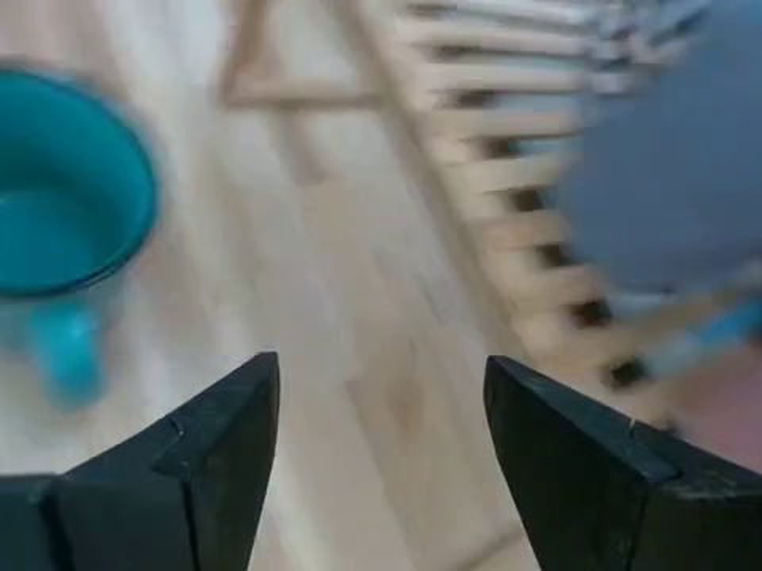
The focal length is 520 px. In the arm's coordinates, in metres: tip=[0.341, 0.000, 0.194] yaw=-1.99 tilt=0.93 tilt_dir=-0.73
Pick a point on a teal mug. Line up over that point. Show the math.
Teal mug: pixel (18, 137)
Where the gripper would land: (212, 500)
Offset right in the picture ~ -0.122 m
Offset up in the picture ~ 0.138 m
Picture right, in the arm's axes = (cos(yaw), sin(yaw)) = (cos(-1.99), sin(-1.99)) = (-0.407, -0.913)
Picture up, in the arm's axes = (-sin(yaw), cos(yaw)) = (0.913, -0.407)
Move = offset right * picture right + offset up * picture up = -0.122 * (-0.407, -0.913) + 0.138 * (0.913, -0.407) = (0.176, 0.055) m
Target = tip + move = (0.341, 0.000) + (0.176, 0.055) = (0.517, 0.055) m
Length of the move = sqrt(0.176**2 + 0.055**2) = 0.184 m
Already lined up (within 0.02 m)? 0.184 >= 0.02, so no
